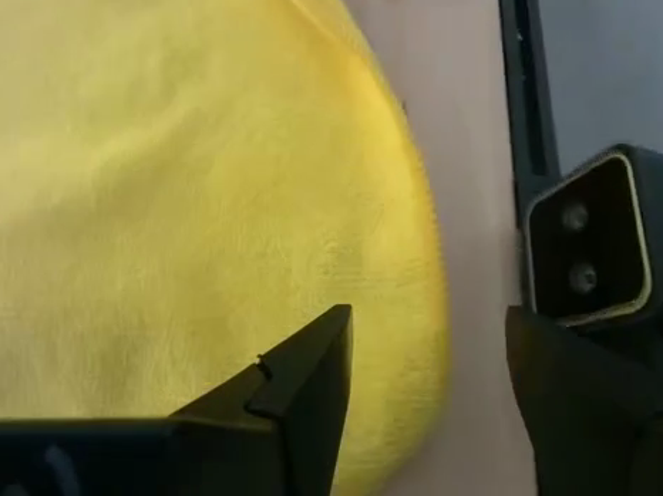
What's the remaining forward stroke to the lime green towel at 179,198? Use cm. Along the tool axis, the lime green towel at 179,198 sits beyond the tool tip by 3.2 cm.
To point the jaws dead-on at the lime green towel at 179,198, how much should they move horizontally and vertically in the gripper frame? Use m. The in-plane displacement from the gripper axis to the lime green towel at 179,198 amounts to 0.070 m to the left and 0.023 m up.
